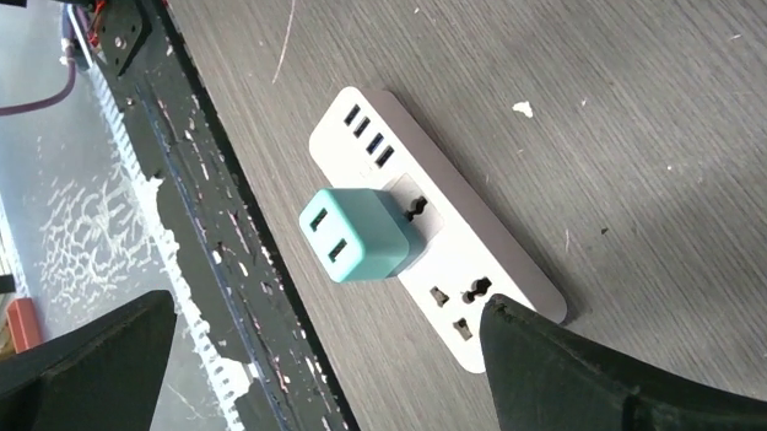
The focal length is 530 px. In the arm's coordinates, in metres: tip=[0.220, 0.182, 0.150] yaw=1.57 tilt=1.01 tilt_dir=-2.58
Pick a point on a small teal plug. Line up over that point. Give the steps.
Small teal plug: at (360, 233)
Spot straight below the gripper: (491, 266)
Offset right in the image ≈ -0.041 m
Offset up in the image ≈ 0.015 m
Image right, in the arm's axes = (cos(yaw), sin(yaw)) = (cos(1.57), sin(1.57)) = (0.001, 1.000)
Image up, in the arm's axes = (-sin(yaw), cos(yaw)) = (-1.000, 0.001)
Move = offset right × image right + offset up × image up = -0.041 × (0.001, 1.000) + 0.015 × (-1.000, 0.001) = (-0.015, -0.041) m
Goal = tip + move = (0.220, 0.182) + (-0.015, -0.041) = (0.205, 0.141) m
Distance to move = √((-0.015)² + (-0.041)²) = 0.044 m
Lined up to begin with (within 0.02 m)? 0.044 ≥ 0.02, so no
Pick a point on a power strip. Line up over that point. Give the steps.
Power strip: at (373, 151)
Spot straight below the gripper: (491, 266)
Offset right in the image ≈ -0.065 m
Offset up in the image ≈ 0.054 m
Image right, in the arm's axes = (cos(yaw), sin(yaw)) = (cos(1.57), sin(1.57)) = (0.001, 1.000)
Image up, in the arm's axes = (-sin(yaw), cos(yaw)) = (-1.000, 0.001)
Move = offset right × image right + offset up × image up = -0.065 × (0.001, 1.000) + 0.054 × (-1.000, 0.001) = (-0.054, -0.065) m
Goal = tip + move = (0.220, 0.182) + (-0.054, -0.065) = (0.166, 0.117) m
Distance to move = √((-0.054)² + (-0.065)²) = 0.085 m
Lined up to begin with (within 0.02 m)? 0.085 ≥ 0.02, so no
